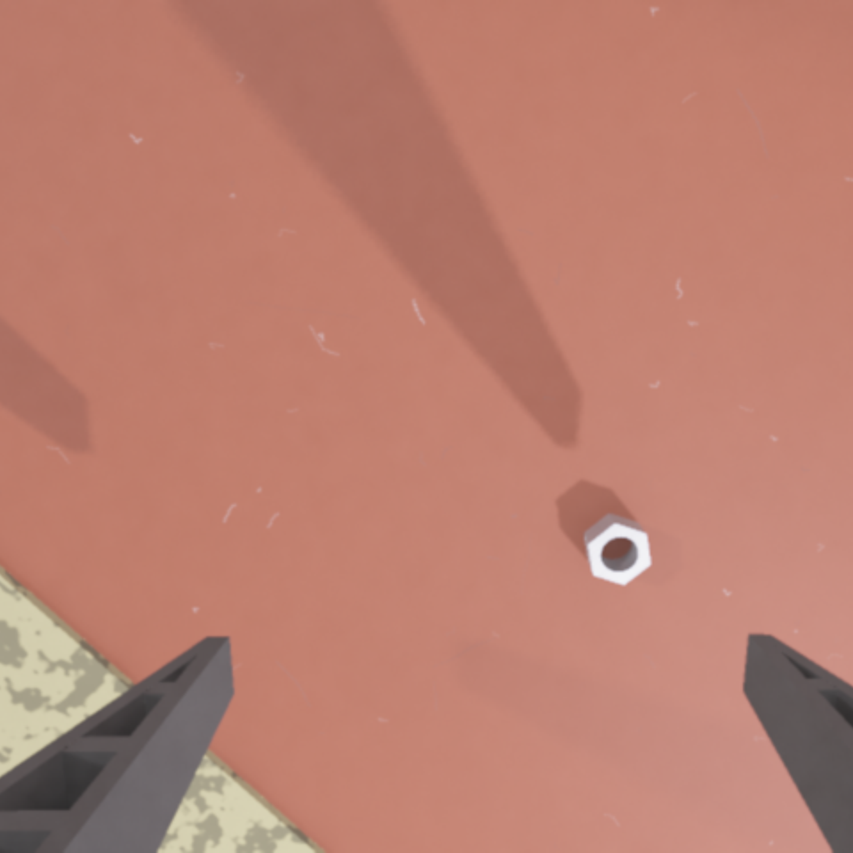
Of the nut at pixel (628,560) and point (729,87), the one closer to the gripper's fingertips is the nut at pixel (628,560).
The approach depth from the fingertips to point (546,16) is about 2.9 cm.
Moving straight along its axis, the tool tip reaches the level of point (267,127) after 2.9 cm.
